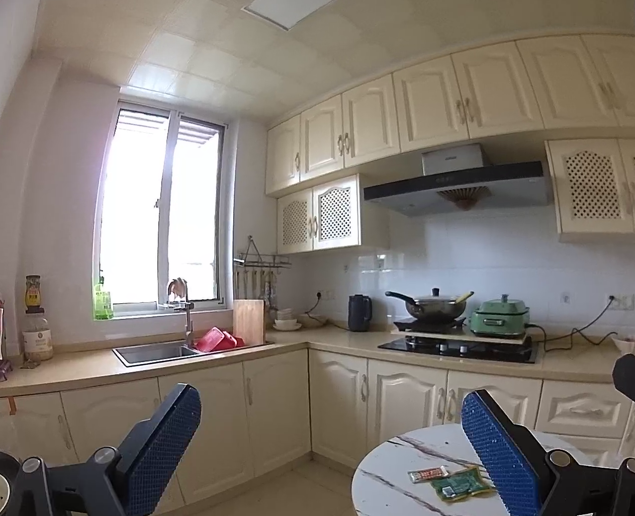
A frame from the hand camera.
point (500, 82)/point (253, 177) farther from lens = Point (253, 177)
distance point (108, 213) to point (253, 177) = 1.2 m
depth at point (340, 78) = 2.0 m
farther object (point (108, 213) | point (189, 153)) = Point (189, 153)
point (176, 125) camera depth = 2.2 m
